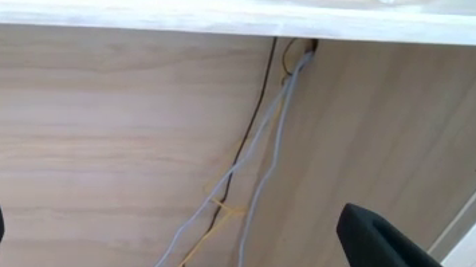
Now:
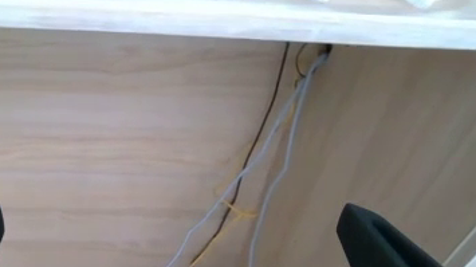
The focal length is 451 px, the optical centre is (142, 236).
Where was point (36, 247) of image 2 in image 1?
[28, 246]
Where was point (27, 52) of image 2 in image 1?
[15, 51]
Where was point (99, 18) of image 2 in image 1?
[67, 12]
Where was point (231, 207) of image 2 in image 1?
[221, 205]
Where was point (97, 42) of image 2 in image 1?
[85, 40]
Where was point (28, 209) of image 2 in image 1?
[20, 208]
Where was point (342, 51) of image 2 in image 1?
[326, 48]
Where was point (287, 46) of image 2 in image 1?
[274, 43]
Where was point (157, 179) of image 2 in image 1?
[147, 177]
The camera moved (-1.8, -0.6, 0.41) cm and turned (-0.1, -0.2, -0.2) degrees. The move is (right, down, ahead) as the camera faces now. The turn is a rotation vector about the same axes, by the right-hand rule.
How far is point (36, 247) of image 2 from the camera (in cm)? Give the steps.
Match in image 1: (28, 246)
Lens distortion: small
Without the rotation = (28, 246) rotated by (0.1, 0.2, 0.2) degrees = (30, 245)
Parallax in x = 30 − 36 = -6 px, too small to triangulate
Depth ≈ 111.9 cm
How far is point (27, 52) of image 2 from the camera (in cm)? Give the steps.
Match in image 1: (15, 51)
Lens distortion: small
Without the rotation = (15, 51) rotated by (0.1, 0.2, 0.2) degrees = (17, 50)
Parallax in x = 17 − 27 = -10 px
Pixels from centre = 17 − 142 = -125 px
Depth = (focal length × move right − pixels from centre × move ahead) / parallax = (451 × (-1.8) − (-125) × 0.41) / (-10) = (-811.8 − (-51.25)) / (-10) = -760.55 / (-10) = 76.1 cm
